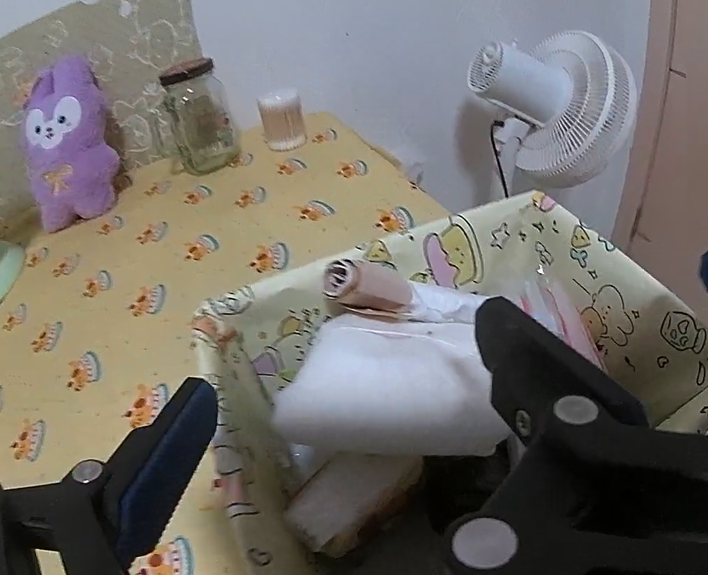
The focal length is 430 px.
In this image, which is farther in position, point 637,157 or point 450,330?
point 637,157

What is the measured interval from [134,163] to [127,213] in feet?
0.505

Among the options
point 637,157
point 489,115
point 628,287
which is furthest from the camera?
point 637,157

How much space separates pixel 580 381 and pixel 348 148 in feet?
1.627

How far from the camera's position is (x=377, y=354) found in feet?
0.488

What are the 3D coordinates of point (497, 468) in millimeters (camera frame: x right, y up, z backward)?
(59, -77, -162)

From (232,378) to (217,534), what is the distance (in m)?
0.103

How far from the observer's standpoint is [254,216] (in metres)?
0.427

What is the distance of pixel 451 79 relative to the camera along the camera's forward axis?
716mm

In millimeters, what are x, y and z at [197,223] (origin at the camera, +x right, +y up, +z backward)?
(-168, 67, -435)

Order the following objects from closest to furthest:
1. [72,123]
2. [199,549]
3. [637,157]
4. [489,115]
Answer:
[199,549], [72,123], [489,115], [637,157]

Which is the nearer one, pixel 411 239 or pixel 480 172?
pixel 411 239

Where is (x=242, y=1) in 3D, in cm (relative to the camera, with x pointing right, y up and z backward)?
(-16.9, 40.9, -50.5)

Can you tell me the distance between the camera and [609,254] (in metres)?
0.182

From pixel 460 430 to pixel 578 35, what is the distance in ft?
2.397

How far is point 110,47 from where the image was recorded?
46.5 cm

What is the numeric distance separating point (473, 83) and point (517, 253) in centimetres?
49.4

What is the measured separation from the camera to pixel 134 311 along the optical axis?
0.344 metres

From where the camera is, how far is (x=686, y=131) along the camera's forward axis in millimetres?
793

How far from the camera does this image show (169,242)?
41.6 centimetres

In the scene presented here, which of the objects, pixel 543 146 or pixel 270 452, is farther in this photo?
pixel 543 146

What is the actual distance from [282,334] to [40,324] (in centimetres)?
31.5

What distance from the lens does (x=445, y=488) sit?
167 millimetres
